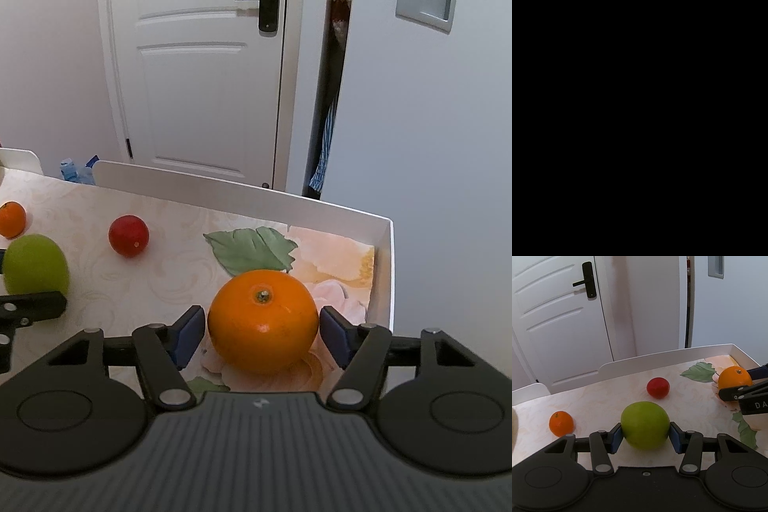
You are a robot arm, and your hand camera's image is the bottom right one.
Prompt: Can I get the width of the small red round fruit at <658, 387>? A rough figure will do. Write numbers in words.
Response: Three centimetres

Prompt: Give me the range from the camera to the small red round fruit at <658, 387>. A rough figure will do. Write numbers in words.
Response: Twenty-one centimetres

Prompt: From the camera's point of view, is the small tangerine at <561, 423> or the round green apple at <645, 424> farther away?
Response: The small tangerine

